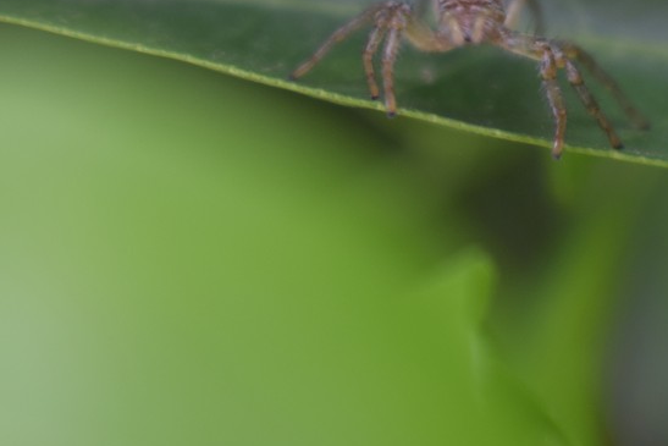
Seen from the camera, the jumping spider lies at a depth of 88 millimetres.
